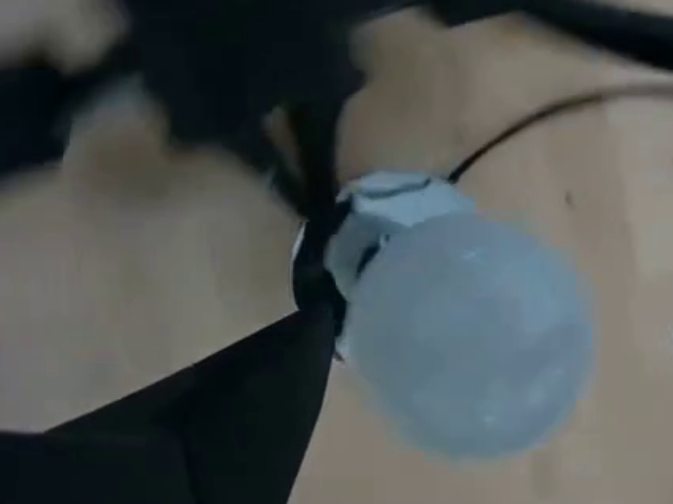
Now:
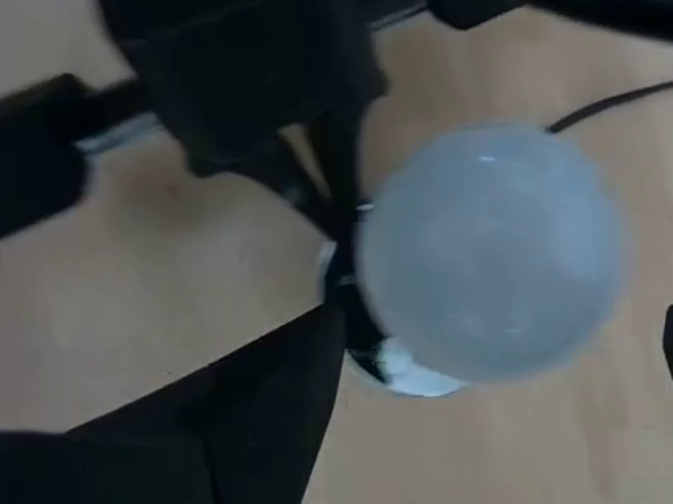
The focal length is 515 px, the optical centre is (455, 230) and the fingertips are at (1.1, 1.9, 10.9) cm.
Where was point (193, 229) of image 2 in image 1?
[163, 205]
